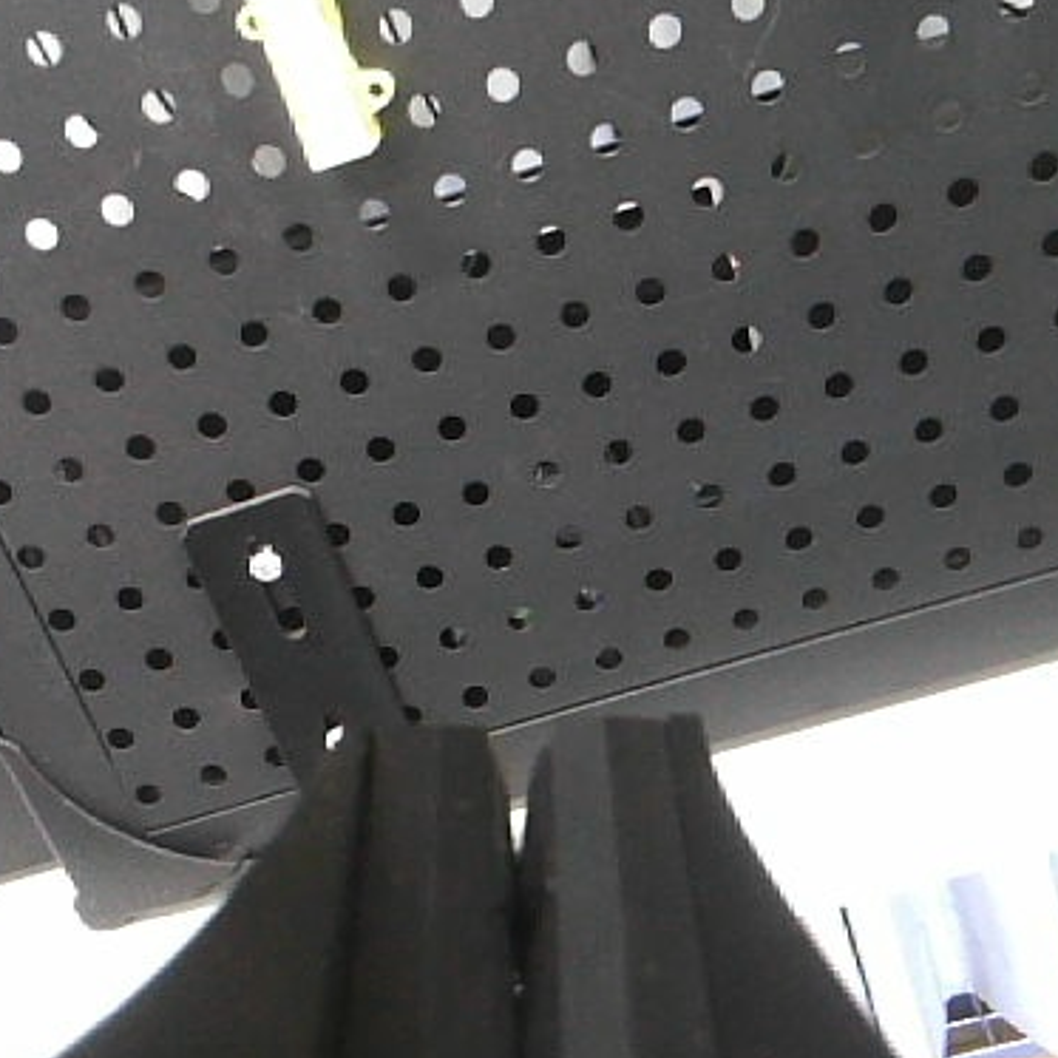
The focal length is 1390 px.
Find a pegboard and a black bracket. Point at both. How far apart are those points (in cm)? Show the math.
Pegboard: pixel (818, 265), depth ≈ 27.5 cm
Black bracket: pixel (262, 557), depth ≈ 29.5 cm
Difference in the image plane ≈ 12.8 cm
Depth difference = 29.5 - 27.5 = 2.0 cm
Straight-line distance = sqrt(difference in the image plane^2 + depth difference^2) = sqrt(12.8^2 + 2.0^2) = 13.0 cm
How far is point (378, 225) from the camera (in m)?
0.27
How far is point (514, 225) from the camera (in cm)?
27.1
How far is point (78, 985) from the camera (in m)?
0.33
